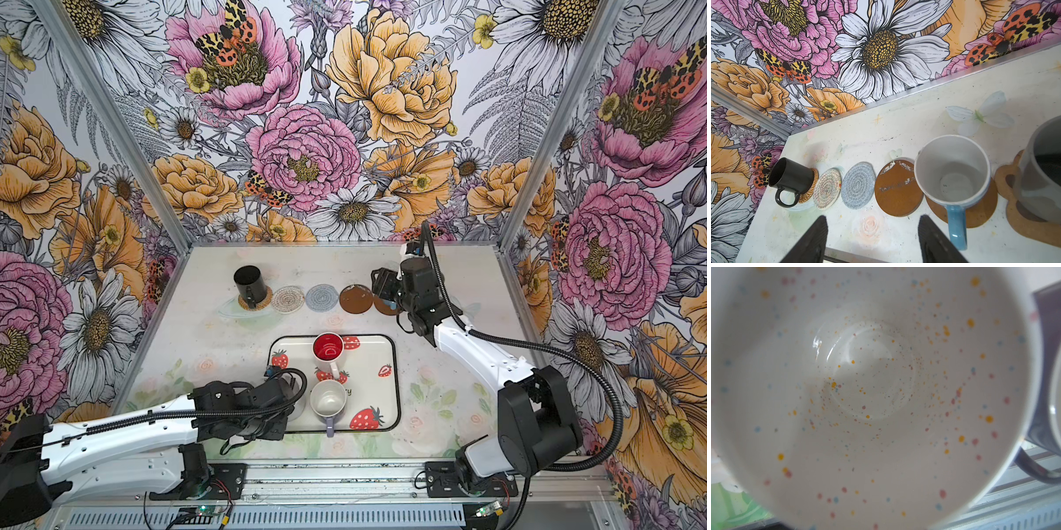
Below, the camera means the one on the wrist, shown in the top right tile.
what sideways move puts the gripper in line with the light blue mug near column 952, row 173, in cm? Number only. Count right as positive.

14.3

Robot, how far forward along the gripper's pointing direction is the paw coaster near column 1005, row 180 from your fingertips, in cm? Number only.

11.3

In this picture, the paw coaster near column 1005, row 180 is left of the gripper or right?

right

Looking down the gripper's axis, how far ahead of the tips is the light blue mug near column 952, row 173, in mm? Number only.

140

